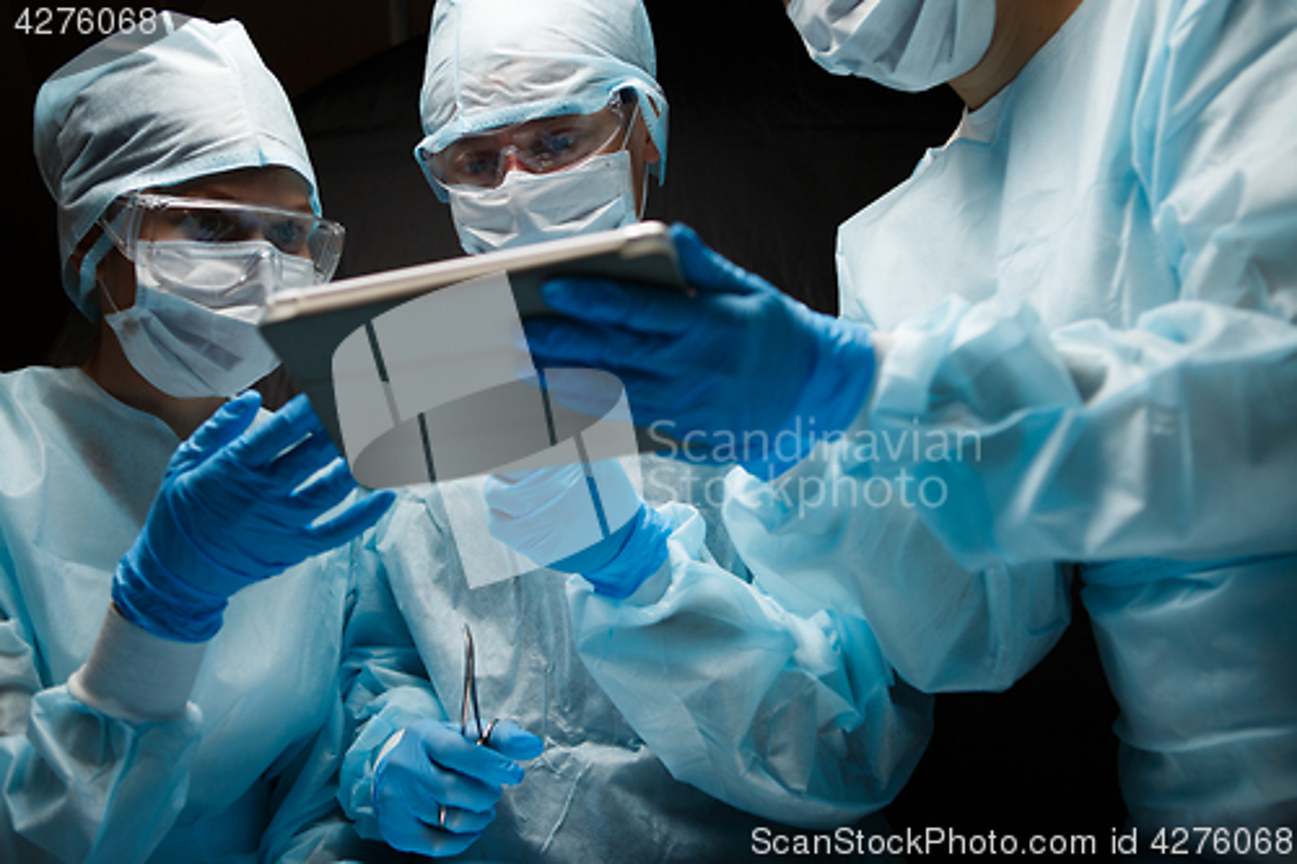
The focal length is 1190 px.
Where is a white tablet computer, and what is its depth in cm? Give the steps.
Position in the image: (463, 364)
Opposite edges: (297, 380), (680, 286)
Apparent size = sqrt((680 - 297)^2 + (380 - 286)^2) = 394 px
True size ≈ 21.5 cm
Distance = focal length * true size / apparent size = 1190 * 21.5 / 394 = 64.9 cm
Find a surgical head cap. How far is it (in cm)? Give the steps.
Position in the image: (156, 125)
Opposite edges: (45, 182), (265, 68)
Apparent size = sqrt((265 - 45)^2 + (182 - 68)^2) = 248 px
True size ≈ 17.7 cm
Distance = focal length * true size / apparent size = 1190 * 17.7 / 248 = 84.9 cm
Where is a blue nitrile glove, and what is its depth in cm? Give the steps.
Position in the image: (712, 356)
Opposite edges: (527, 320), (865, 398)
Apparent size = sqrt((865 - 527)^2 + (398 - 320)^2) = 347 px
True size ≈ 18.5 cm
Distance = focal length * true size / apparent size = 1190 * 18.5 / 347 = 63.4 cm
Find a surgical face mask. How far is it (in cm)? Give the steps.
Position in the image: (203, 315)
Opposite edges: (130, 364), (291, 255)
Apparent size = sqrt((291 - 130)^2 + (364 - 255)^2) = 194 px
True size ≈ 13.4 cm
Distance = focal length * true size / apparent size = 1190 * 13.4 / 194 = 82.2 cm
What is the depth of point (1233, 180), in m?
0.62
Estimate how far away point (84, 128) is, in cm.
84.4
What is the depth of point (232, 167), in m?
0.84
